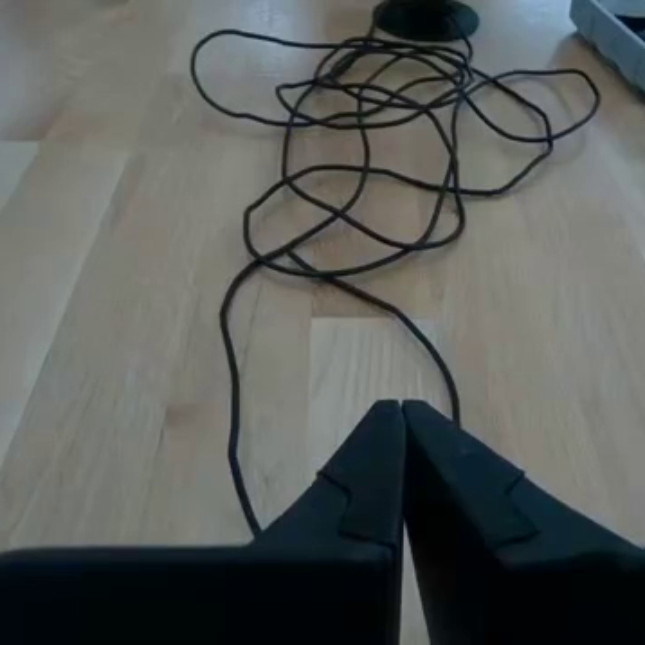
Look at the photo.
Query: How should the jaws travel relative to themselves to get to the black two-disc spool near (422, 24)?
(a) 36 mm right; 102 mm up; 300 mm forward
(b) 36 mm left; 102 mm down; 300 mm forward
(c) 36 mm left; 102 mm up; 300 mm forward
(d) 36 mm right; 102 mm down; 300 mm forward
Result: (a) 36 mm right; 102 mm up; 300 mm forward
